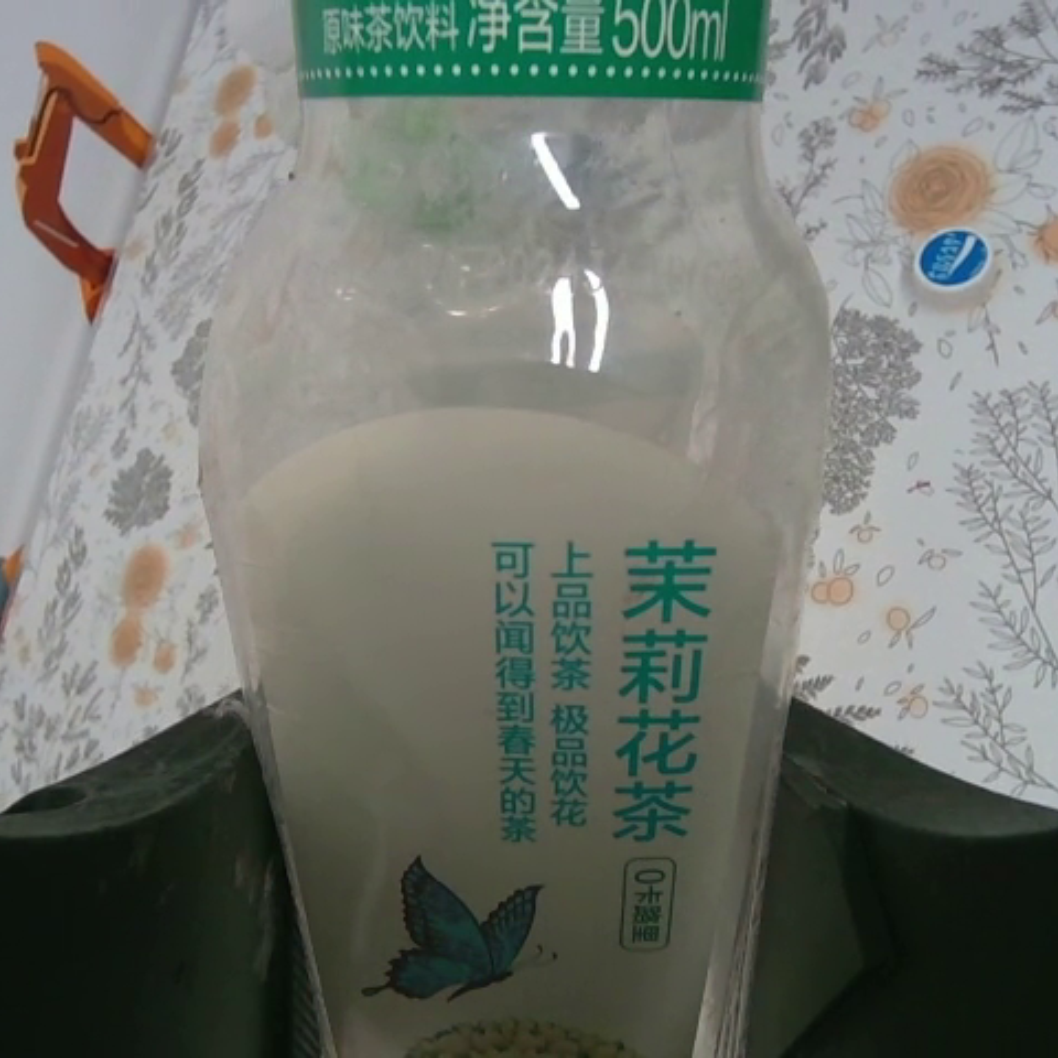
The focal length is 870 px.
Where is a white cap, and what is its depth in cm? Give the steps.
Location: (955, 270)
Endpoints: (954, 228), (954, 307)
Apparent size = 307 - 228 = 79 px
Actual size: about 3.1 cm
Distance from the camera = focal length * actual size / apparent size = 870 * 3.1 / 79 = 34.1 cm
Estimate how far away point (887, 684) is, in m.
0.332
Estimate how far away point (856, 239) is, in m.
0.380
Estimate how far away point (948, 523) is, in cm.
33.5
